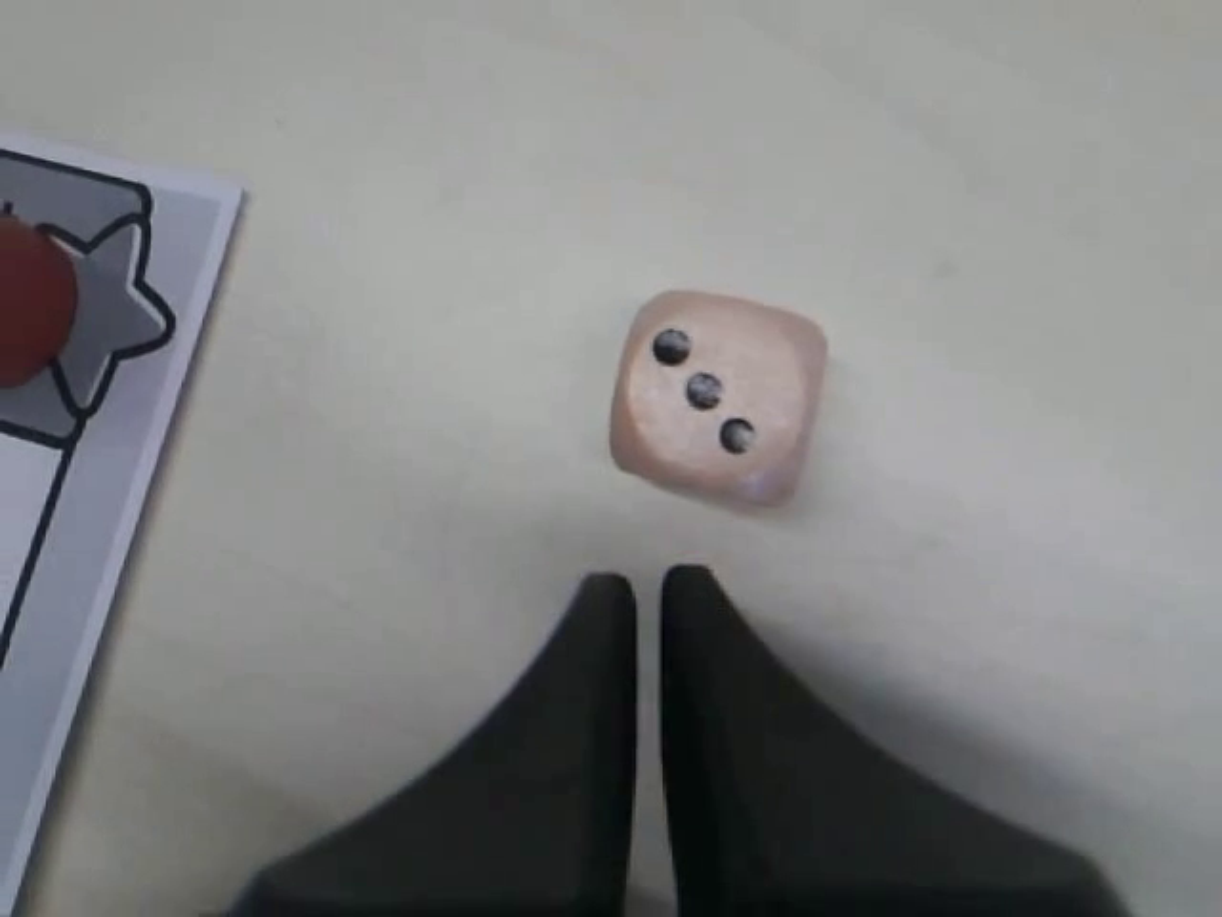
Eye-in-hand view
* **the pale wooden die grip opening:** 3.0 cm.
